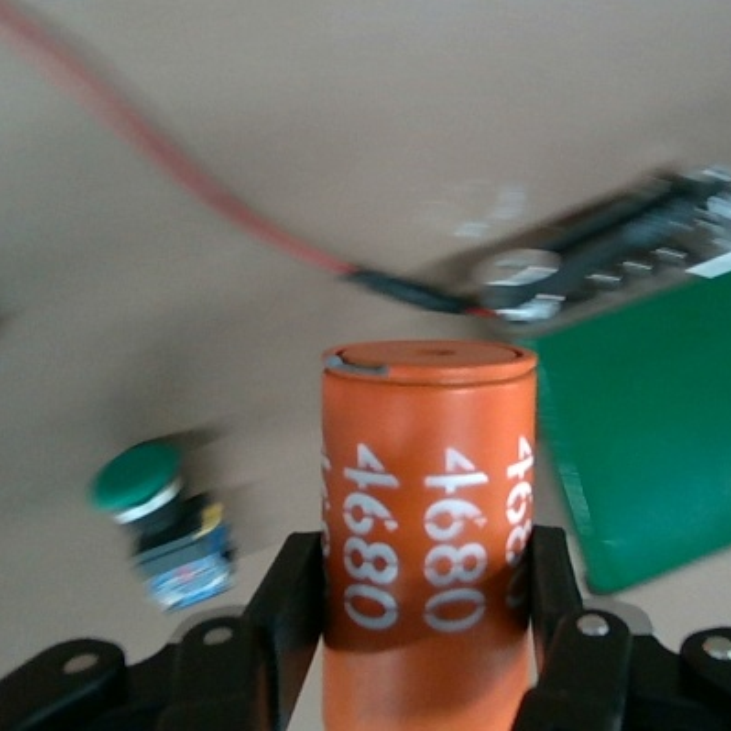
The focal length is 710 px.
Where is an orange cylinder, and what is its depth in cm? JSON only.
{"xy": [425, 418], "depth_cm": 12.8}
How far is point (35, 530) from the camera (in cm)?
34.3
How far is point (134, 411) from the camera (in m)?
0.332
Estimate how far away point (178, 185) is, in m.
0.299
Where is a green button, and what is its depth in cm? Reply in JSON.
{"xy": [141, 469], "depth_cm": 32.2}
